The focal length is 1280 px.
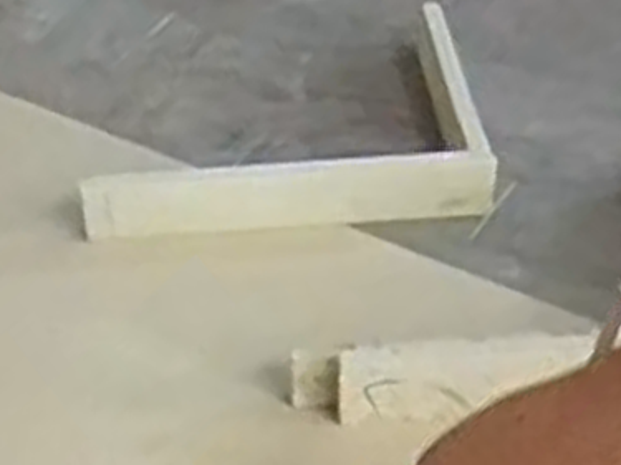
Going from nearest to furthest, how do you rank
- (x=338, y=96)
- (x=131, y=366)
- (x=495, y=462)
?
(x=495, y=462)
(x=131, y=366)
(x=338, y=96)

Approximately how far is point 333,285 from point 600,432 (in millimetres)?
541

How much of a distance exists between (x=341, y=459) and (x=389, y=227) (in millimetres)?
206

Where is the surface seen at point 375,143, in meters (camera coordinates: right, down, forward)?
(0.052, -0.071, 1.033)

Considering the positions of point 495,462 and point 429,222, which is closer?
point 495,462

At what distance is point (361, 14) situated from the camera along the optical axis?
4.022 feet

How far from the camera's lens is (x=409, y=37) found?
4.016ft

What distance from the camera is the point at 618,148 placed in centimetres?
102.8

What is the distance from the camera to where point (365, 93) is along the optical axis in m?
1.13

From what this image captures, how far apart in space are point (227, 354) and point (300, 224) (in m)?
0.11

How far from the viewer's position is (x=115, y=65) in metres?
1.15

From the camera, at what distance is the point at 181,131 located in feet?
3.46

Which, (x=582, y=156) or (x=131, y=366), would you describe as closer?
(x=131, y=366)

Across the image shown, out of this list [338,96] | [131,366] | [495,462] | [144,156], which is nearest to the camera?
[495,462]

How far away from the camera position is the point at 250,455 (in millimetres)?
824

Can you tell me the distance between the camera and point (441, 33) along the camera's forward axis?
1075mm

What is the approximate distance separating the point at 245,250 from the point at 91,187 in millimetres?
123

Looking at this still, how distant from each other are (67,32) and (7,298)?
354 millimetres

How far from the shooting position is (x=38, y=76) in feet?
3.59

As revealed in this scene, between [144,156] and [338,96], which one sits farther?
[338,96]

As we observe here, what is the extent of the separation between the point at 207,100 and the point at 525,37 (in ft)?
0.96

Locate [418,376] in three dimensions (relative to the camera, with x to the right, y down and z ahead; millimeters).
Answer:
(68, 91, 810)

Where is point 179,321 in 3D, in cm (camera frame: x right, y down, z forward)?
(-9.1, 6.2, 89.4)
